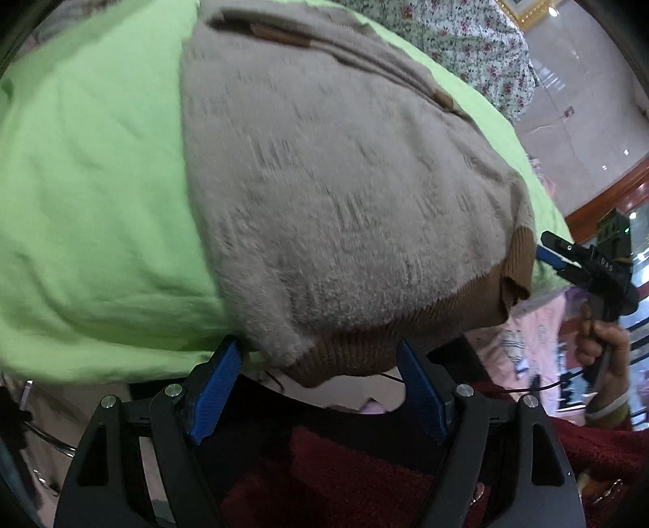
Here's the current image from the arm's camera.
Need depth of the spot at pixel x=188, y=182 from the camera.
Around 83 mm
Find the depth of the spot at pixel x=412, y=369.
Around 91 mm
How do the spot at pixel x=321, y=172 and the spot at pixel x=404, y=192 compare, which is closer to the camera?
The spot at pixel x=321, y=172
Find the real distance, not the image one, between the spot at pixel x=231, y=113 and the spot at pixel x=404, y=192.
Around 108 mm
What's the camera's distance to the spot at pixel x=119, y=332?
Around 70 mm
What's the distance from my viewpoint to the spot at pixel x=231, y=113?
Around 104 mm
